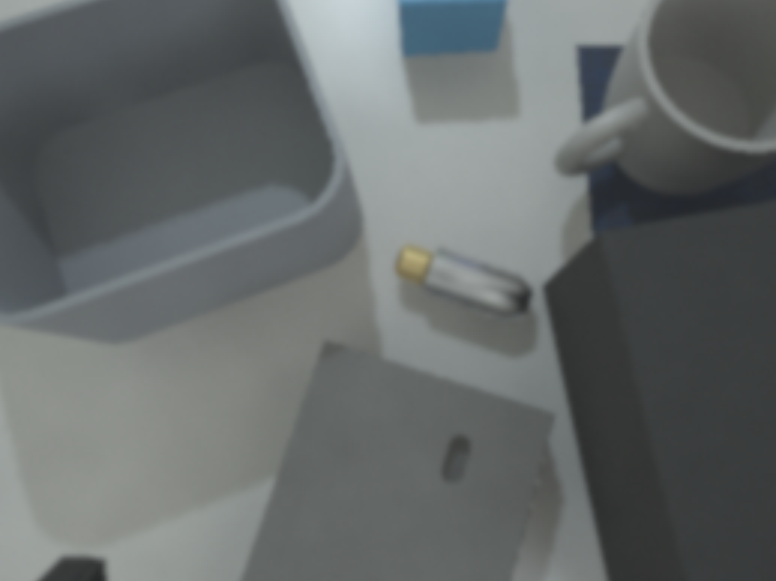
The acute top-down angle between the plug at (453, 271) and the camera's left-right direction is 20°.
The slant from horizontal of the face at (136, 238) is 0°.
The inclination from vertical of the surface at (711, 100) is 90°.
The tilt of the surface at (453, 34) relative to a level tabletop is 90°.
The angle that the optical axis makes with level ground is 81°.
